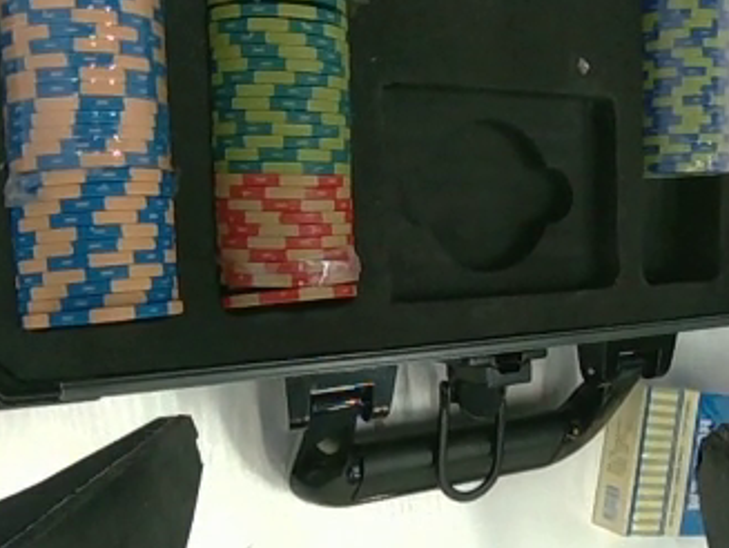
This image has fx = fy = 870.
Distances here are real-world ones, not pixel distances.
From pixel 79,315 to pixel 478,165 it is 5.7 in.
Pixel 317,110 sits 9.3 in from the camera.
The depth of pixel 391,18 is 10.4 in.
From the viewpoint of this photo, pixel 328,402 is 10.4 in away.
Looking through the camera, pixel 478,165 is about 11.7 in away.
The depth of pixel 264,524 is 12.0 in.
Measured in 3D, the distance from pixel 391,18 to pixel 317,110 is 1.8 in.
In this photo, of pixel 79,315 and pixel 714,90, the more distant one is pixel 714,90.
